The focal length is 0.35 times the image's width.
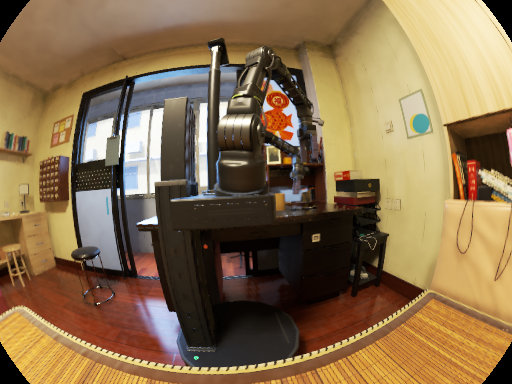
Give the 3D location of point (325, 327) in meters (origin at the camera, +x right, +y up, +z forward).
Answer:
(0.456, -0.889, 0.874)

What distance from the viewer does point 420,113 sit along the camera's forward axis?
0.789 m

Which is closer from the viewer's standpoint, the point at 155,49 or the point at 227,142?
the point at 227,142

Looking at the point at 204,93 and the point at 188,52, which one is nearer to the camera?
the point at 188,52

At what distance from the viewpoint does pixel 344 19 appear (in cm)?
109.6

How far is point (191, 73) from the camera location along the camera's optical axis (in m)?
1.672

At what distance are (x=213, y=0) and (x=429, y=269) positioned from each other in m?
2.838

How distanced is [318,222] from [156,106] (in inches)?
115.42

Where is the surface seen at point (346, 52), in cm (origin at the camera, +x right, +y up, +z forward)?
(101.5, 156.5, 139.1)

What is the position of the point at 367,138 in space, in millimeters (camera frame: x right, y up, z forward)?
(1065, 511, 1427)

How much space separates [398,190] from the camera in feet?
3.657

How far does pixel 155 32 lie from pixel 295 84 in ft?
6.194

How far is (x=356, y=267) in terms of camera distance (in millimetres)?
1151

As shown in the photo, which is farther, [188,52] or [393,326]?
[188,52]

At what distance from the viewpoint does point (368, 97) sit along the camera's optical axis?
1294 mm

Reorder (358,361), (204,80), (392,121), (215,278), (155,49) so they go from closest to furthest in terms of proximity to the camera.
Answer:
(358,361) → (215,278) → (392,121) → (155,49) → (204,80)

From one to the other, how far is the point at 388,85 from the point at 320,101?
73.1 centimetres

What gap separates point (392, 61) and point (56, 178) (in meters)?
3.634

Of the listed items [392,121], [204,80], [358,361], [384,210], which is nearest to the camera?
[358,361]

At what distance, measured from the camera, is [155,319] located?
0.942 meters

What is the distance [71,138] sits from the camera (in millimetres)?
1332

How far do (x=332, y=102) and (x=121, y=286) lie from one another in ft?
9.636

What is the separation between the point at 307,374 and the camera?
27.2 cm
